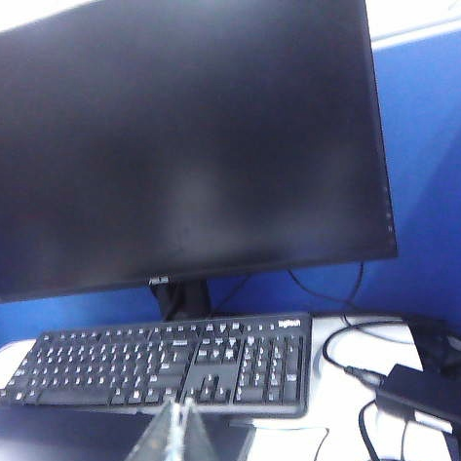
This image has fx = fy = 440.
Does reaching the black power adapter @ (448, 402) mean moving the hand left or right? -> right
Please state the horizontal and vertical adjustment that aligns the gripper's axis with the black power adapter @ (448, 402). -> 22.7 centimeters to the right, 28.6 centimeters down
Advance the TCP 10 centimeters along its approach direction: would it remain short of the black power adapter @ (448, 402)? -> yes
